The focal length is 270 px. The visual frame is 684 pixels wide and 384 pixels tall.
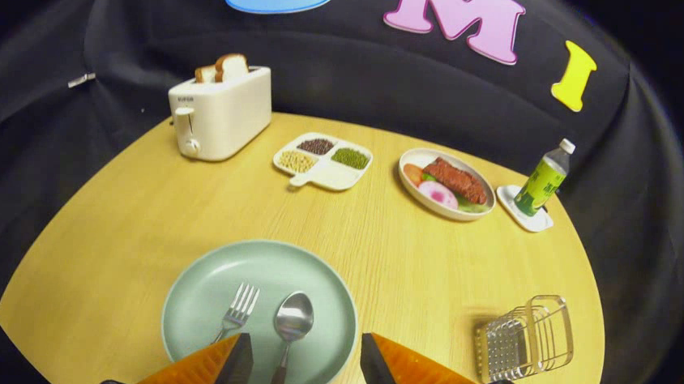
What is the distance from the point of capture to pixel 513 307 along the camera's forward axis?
0.294 m

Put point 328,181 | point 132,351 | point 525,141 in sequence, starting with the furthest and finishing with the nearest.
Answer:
point 525,141, point 328,181, point 132,351

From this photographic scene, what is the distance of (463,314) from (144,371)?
38.9cm

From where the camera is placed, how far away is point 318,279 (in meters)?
0.289

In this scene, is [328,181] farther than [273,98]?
No

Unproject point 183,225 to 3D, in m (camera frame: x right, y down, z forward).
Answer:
(-0.229, 0.048, 0.335)

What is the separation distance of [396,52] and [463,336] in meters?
0.675

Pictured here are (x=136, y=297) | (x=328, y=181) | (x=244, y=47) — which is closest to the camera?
(x=136, y=297)

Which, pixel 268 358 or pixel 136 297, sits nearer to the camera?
pixel 268 358

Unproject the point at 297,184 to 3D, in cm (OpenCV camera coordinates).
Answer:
(-7.0, -1.5, 41.5)

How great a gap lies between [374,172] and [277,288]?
32.4cm

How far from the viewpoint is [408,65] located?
1.933 ft

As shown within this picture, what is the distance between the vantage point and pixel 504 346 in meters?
0.226

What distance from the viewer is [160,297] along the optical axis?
235 millimetres

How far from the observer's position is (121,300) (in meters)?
0.215

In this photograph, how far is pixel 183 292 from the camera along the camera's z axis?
0.231 meters

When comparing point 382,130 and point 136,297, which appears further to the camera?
point 382,130

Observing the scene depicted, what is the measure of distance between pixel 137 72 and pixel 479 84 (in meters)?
1.023

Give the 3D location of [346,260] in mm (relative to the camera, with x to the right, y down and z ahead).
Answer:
(7, 100, 329)

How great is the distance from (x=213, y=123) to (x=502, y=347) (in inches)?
22.59

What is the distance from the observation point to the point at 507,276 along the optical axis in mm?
341

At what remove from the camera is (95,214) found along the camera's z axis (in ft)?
1.054

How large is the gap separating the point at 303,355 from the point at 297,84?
2.257 ft
